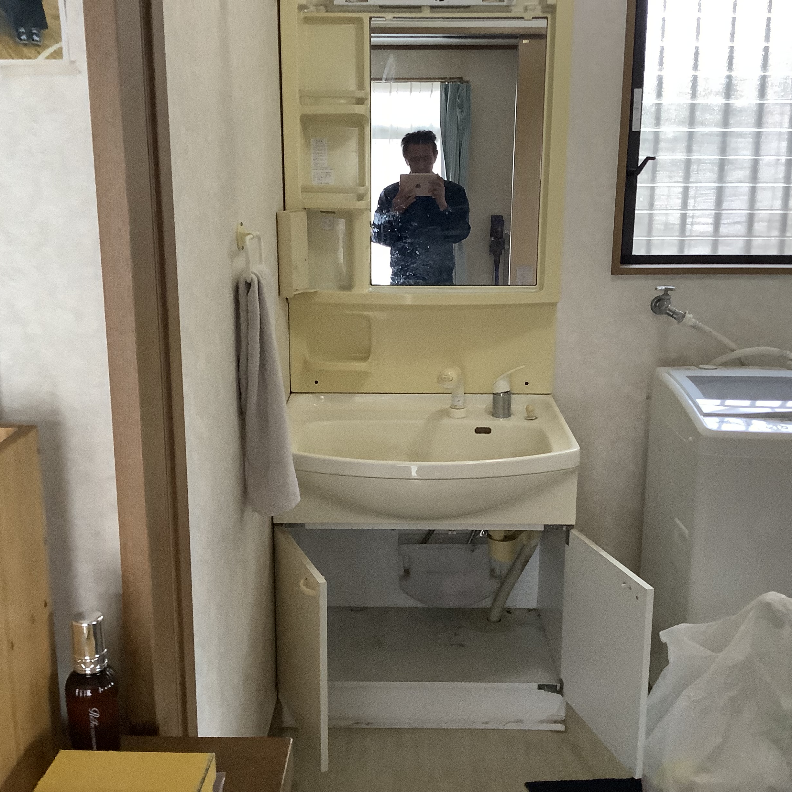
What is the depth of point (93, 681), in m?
1.33
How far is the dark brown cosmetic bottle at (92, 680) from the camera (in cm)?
137.1
